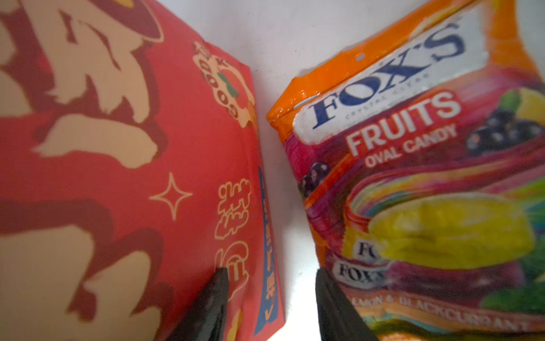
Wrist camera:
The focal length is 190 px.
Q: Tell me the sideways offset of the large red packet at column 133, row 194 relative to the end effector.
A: 4.2 centimetres to the left.
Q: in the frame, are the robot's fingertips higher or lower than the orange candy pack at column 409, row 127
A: Lower.
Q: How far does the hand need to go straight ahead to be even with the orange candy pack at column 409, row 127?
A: 2.1 centimetres.
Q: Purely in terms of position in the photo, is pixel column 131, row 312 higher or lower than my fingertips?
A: Lower.
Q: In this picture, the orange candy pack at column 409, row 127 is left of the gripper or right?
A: Right.
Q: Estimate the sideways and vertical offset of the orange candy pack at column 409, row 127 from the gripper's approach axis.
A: 6.2 centimetres to the right / 6.4 centimetres up.
